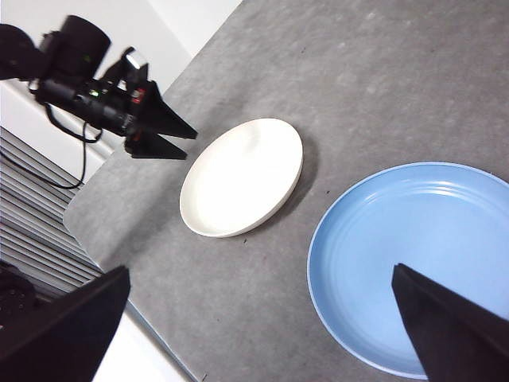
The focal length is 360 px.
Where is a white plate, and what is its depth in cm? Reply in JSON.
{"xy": [242, 175], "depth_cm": 52.4}
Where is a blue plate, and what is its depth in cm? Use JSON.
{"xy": [413, 254], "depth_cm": 33.3}
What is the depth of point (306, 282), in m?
0.378
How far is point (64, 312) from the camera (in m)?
0.089
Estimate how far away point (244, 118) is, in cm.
60.9
